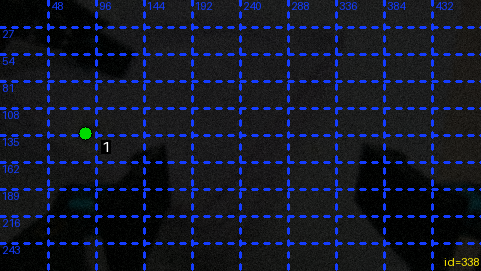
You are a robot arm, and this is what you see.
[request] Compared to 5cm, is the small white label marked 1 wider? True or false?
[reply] false
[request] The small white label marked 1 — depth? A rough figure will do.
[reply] 16cm
